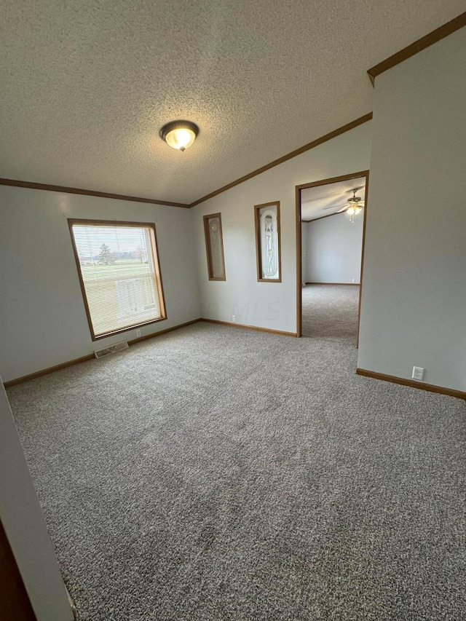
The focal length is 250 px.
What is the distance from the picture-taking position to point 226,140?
2787mm

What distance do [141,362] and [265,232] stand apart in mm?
2719

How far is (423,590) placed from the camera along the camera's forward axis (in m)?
0.99

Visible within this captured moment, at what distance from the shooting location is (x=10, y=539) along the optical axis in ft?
2.46

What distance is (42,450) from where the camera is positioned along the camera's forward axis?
6.18 feet

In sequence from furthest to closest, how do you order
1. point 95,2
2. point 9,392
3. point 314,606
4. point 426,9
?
point 9,392 > point 426,9 > point 95,2 > point 314,606

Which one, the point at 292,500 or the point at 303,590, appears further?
the point at 292,500

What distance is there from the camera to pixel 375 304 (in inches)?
94.9

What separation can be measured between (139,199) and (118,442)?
3.51m

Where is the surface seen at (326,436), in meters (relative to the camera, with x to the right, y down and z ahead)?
(0.70, 0.94, 1.83)

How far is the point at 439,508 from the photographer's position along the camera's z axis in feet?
4.26

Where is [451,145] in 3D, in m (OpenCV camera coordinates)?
(1.66, -1.26, 1.87)

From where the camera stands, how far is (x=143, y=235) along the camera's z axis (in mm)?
4148

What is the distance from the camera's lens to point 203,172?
3482mm

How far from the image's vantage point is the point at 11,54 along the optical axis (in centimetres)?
146

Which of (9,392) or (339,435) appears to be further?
(9,392)

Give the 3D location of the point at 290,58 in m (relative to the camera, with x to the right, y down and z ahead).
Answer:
(0.44, -1.91, 1.86)

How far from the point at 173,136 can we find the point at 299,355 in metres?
2.81

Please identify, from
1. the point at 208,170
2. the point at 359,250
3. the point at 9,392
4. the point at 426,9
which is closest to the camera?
the point at 426,9

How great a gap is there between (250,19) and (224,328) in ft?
12.4

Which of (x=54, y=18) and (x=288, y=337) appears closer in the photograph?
(x=54, y=18)

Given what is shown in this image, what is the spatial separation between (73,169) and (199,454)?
3.22 m

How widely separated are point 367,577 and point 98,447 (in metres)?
1.81
